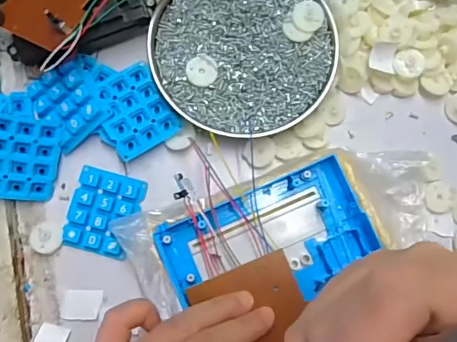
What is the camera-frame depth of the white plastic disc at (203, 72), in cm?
34.0
